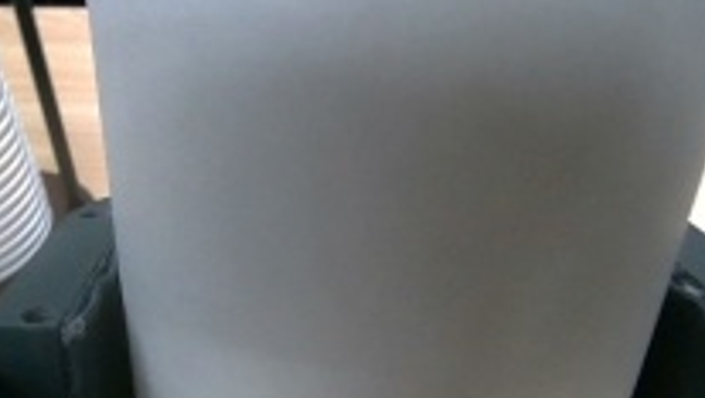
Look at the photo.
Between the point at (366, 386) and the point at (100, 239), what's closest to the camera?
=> The point at (366, 386).
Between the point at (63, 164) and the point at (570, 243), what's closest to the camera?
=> The point at (570, 243).
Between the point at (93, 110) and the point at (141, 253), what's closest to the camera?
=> The point at (141, 253).
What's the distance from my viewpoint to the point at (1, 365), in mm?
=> About 67mm.
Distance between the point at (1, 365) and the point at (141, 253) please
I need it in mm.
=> About 18mm.
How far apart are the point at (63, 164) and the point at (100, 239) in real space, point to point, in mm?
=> About 228mm.
